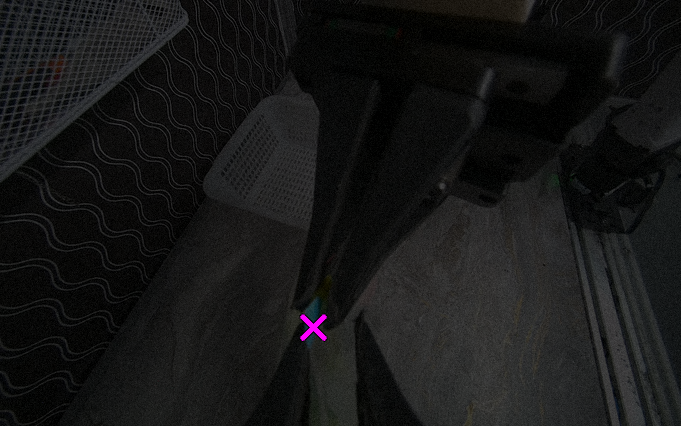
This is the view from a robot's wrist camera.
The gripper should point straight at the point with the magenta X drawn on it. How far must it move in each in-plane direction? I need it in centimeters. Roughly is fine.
1 left, 1 up
